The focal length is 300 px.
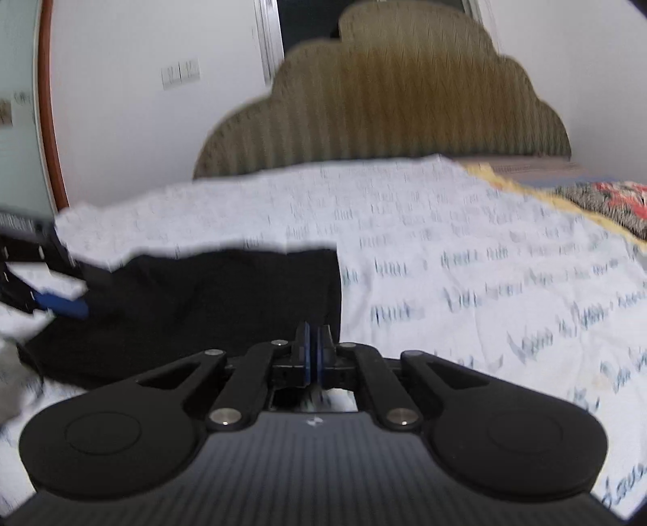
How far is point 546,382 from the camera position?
5.01 inches

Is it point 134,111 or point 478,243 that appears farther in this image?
point 134,111

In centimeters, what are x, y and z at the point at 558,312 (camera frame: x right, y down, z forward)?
(18.3, 4.0, 17.6)

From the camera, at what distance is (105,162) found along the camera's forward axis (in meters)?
1.151

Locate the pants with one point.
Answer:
(210, 300)

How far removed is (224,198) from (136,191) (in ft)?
2.986

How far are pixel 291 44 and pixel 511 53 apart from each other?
1.142m

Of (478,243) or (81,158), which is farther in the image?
(81,158)

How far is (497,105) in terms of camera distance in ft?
3.811

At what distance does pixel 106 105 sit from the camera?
1.044 m

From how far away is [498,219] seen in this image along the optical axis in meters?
0.366

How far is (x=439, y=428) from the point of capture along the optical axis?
0.165ft

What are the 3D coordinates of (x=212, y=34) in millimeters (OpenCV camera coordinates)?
(-480, -1018, 1019)

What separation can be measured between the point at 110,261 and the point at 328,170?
563 mm

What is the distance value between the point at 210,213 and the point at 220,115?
86.3 centimetres

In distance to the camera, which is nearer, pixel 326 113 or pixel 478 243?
pixel 478 243

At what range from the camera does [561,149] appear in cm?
121.7

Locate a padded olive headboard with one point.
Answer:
[384, 109]

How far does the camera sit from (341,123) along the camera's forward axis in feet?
3.901
